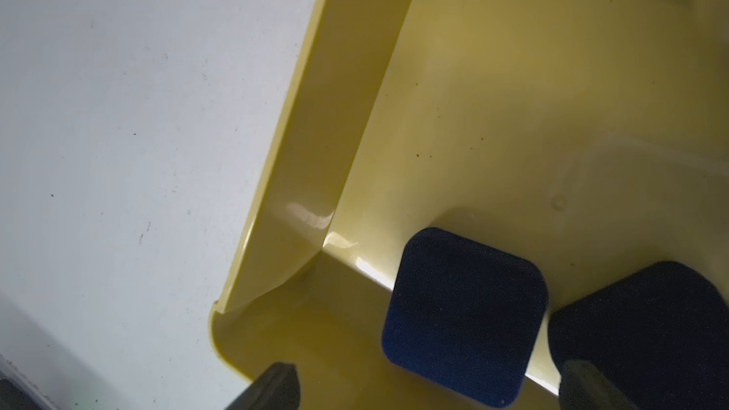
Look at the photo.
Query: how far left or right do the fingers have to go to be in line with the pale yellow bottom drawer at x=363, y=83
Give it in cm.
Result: left: 2.5 centimeters
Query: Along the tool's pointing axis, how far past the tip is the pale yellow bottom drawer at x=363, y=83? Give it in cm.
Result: ~8.5 centimeters
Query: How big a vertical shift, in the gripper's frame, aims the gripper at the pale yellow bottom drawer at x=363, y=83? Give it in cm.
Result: up: 6.2 centimeters
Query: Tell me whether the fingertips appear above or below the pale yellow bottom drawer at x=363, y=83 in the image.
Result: below
